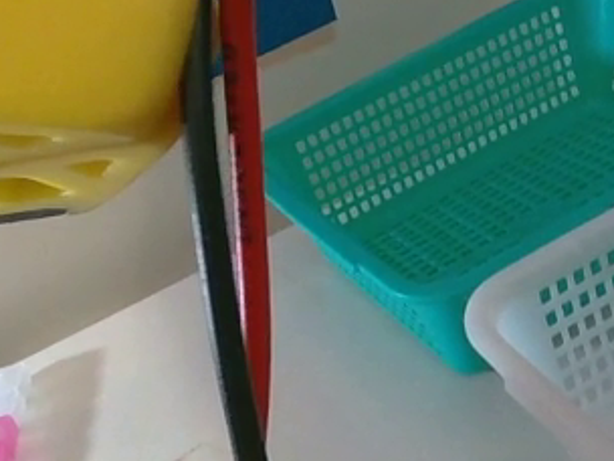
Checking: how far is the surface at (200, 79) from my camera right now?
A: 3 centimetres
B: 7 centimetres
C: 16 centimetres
B
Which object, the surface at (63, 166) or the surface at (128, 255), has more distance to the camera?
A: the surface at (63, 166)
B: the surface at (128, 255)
B
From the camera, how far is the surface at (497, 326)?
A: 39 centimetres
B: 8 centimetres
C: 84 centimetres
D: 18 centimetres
A
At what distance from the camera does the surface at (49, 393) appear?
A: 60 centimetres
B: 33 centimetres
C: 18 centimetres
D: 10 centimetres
A
